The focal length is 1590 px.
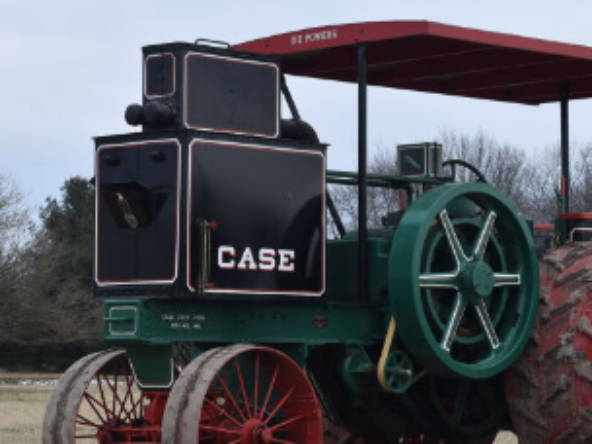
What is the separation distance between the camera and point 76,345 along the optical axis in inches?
2311

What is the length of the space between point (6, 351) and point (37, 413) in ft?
118

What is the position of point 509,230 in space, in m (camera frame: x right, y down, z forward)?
(1.55, 0.06, 11.51)

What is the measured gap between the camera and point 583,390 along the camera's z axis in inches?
424

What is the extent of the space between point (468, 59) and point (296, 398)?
3.39 m

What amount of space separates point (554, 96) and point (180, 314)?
4979mm

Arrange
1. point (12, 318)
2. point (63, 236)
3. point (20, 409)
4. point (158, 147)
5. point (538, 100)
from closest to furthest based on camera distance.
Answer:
point (158, 147)
point (538, 100)
point (20, 409)
point (12, 318)
point (63, 236)

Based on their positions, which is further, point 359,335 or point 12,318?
point 12,318

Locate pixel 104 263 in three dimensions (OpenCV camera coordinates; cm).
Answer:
(-125, 27, 1042)

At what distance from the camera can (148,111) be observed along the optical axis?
10140 millimetres

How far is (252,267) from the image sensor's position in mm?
10382

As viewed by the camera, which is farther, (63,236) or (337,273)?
(63,236)

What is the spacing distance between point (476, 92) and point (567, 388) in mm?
3740

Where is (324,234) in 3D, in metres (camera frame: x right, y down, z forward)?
(0.19, 0.09, 10.76)

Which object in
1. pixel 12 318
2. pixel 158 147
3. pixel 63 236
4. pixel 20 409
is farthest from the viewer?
pixel 63 236

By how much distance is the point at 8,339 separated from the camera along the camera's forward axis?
40.8 metres

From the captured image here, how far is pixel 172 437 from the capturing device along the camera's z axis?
31.3 feet

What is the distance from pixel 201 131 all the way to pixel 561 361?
119 inches

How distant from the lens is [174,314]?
33.3 ft

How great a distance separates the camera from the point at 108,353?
35.7 ft

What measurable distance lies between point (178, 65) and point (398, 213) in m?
2.57

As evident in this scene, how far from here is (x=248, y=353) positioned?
1017 cm
